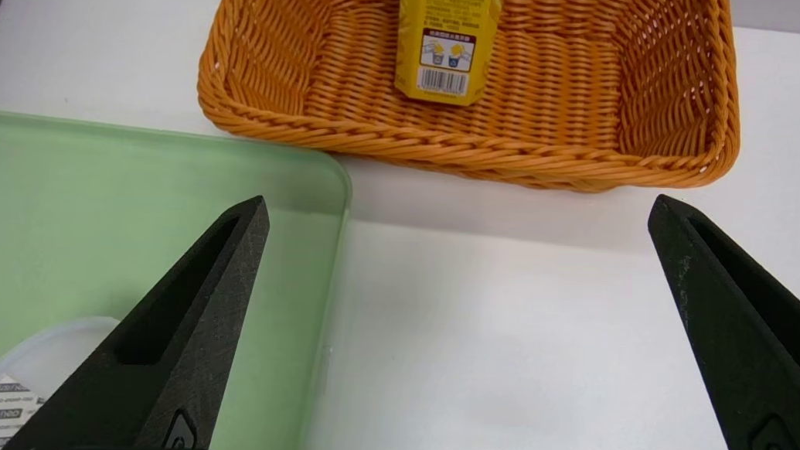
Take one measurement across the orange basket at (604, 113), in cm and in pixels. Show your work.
Actual span ≈ 29.8 cm
Edge pixels: (199, 71), (734, 71)
Span in the image = 734 - 199 = 535 px
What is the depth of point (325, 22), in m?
0.389
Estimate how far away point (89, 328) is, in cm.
23.8
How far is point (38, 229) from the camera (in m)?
0.336
